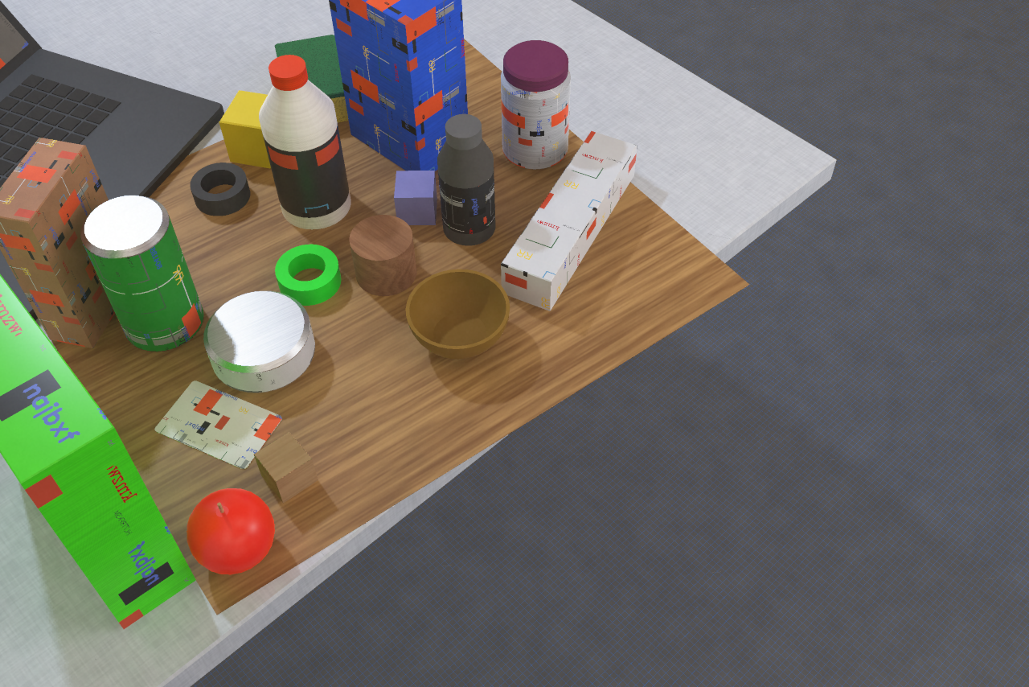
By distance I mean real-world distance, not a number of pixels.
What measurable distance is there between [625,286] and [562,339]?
3.15 inches

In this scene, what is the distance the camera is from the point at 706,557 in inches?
62.81

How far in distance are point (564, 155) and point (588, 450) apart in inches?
30.03

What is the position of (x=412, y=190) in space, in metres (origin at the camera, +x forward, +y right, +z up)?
(0.969, -0.091, 0.136)

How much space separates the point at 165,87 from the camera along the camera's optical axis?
1.097m

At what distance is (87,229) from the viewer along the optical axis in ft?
2.692

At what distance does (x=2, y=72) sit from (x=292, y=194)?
1.266 feet

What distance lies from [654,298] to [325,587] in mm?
844

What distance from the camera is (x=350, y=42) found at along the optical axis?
964 mm

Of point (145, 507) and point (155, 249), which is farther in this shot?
point (155, 249)

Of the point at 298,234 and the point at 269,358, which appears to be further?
the point at 298,234

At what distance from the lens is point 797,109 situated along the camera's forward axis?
87.01 inches

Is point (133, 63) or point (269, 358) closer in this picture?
point (269, 358)

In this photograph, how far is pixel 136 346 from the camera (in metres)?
0.899

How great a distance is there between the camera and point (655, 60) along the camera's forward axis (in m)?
1.135

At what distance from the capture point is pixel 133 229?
82.0cm

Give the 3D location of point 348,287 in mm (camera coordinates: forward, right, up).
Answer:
(944, -144, 48)
